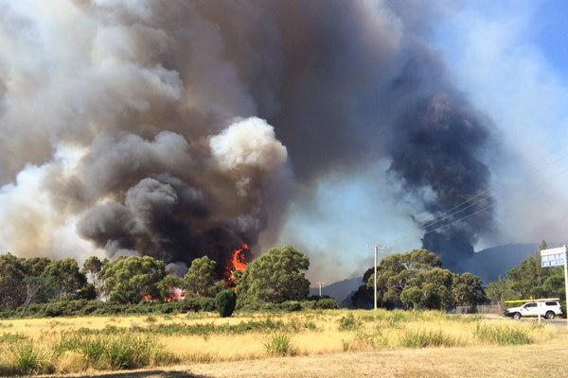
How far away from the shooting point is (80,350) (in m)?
13.5

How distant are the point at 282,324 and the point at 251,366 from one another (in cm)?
1642

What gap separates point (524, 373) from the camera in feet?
35.9

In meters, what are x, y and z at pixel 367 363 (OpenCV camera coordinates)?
(2.33, 4.86, 12.52)

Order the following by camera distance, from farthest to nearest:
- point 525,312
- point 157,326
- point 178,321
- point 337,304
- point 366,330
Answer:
point 337,304 > point 525,312 > point 178,321 > point 157,326 > point 366,330

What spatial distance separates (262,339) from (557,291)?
75.9m

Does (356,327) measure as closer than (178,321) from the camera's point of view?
Yes

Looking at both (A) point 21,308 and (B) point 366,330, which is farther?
(A) point 21,308

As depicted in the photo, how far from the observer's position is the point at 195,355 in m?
14.1

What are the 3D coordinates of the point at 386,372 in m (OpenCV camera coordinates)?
(2.53, 4.53, 11.08)

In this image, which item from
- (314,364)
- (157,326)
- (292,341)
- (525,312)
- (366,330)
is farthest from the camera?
(525,312)

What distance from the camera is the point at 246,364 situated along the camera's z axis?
12.8m

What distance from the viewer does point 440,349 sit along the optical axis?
54.0ft

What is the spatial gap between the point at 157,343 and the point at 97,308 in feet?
188

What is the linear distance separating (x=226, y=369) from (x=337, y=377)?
314 centimetres

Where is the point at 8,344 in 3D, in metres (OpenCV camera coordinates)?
(-10.96, 6.21, 17.95)

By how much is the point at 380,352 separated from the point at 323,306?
56.8 metres

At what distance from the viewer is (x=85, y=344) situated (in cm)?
1357

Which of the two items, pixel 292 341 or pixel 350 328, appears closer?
pixel 292 341

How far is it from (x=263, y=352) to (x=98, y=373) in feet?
16.5

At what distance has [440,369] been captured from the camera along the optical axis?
1142 centimetres

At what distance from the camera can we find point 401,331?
2066 centimetres

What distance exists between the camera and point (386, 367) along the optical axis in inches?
468
